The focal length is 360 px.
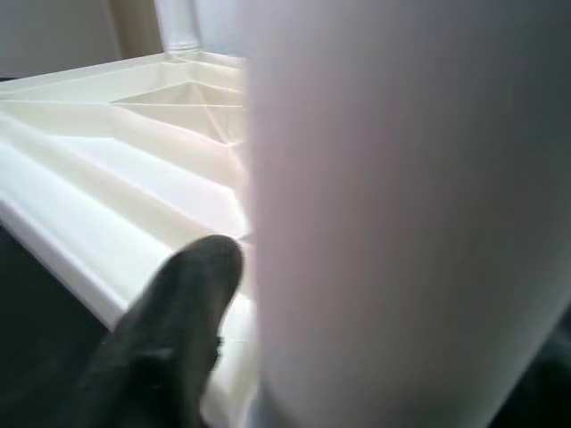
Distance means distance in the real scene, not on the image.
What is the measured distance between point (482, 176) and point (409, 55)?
2.0 cm

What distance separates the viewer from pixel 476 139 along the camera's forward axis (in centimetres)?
5.0

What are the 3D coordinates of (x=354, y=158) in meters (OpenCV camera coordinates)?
(0.011, -0.009, 0.059)

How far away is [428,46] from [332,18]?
0.015 metres

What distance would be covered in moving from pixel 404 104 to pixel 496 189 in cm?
1.8

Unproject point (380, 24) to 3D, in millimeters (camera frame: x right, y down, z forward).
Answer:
(13, -26, 49)

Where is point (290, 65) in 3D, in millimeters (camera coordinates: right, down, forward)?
(1, -24, 60)

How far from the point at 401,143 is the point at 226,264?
0.152ft

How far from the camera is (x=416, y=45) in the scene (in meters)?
0.048

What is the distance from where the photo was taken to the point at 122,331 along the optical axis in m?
0.061

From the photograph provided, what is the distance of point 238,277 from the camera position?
8.4cm

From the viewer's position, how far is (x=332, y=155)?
0.201 feet

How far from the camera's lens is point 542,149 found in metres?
0.050

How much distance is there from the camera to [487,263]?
57 mm

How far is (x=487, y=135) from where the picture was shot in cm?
4.9

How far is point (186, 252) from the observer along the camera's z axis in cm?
8.2
